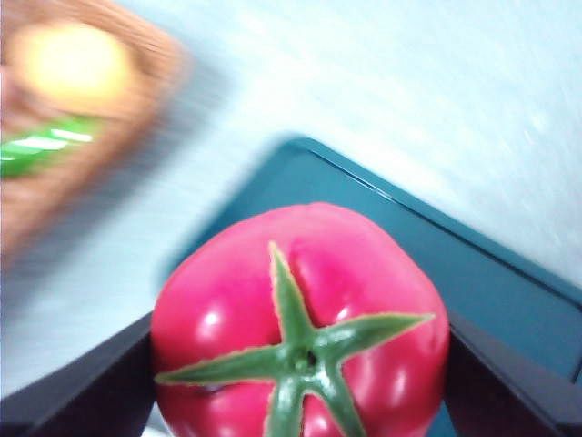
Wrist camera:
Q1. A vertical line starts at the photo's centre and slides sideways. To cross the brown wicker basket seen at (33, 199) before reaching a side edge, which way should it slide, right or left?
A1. left

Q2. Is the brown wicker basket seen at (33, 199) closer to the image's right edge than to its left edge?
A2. no

